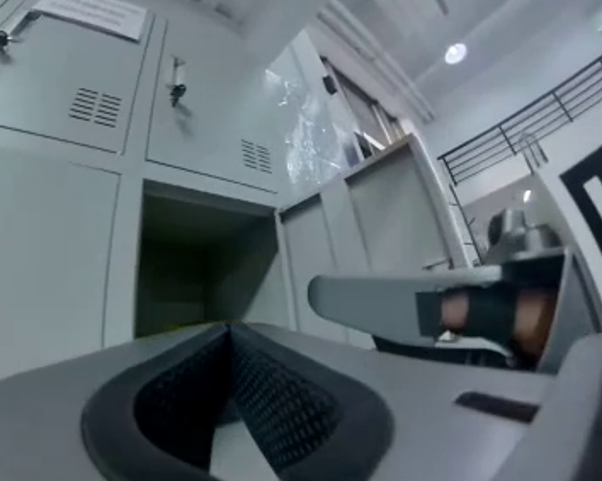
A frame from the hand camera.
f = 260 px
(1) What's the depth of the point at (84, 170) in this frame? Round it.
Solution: 22 cm
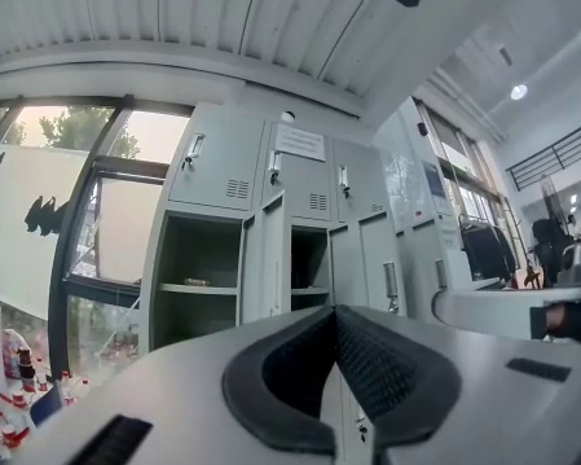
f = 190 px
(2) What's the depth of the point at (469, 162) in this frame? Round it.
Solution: 312 cm
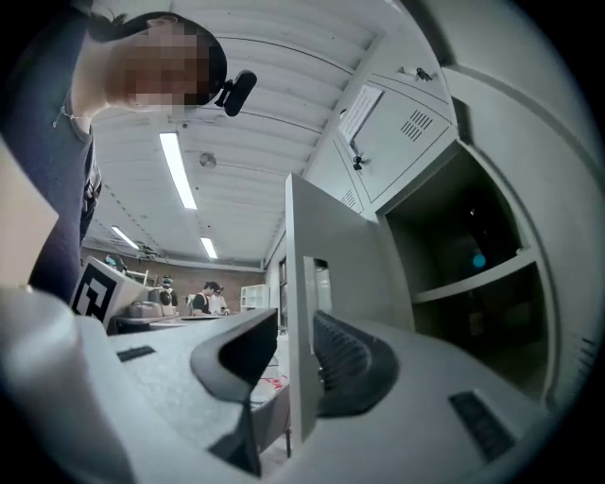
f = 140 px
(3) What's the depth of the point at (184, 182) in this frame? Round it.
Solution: 144 cm
